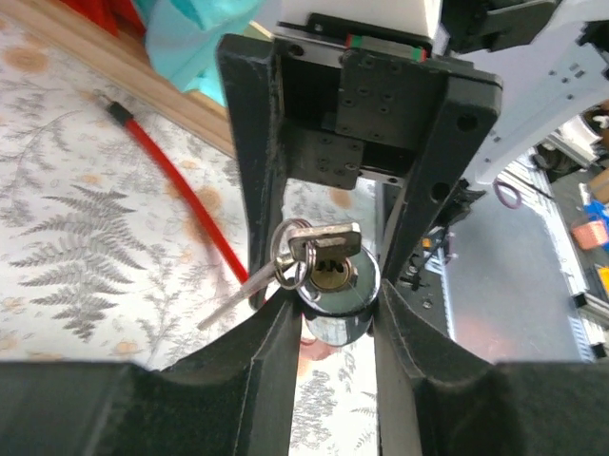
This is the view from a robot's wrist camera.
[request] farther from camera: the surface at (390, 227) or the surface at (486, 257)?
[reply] the surface at (486, 257)
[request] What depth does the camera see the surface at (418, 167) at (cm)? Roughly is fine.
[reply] 17 cm
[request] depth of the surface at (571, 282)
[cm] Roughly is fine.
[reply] 84 cm
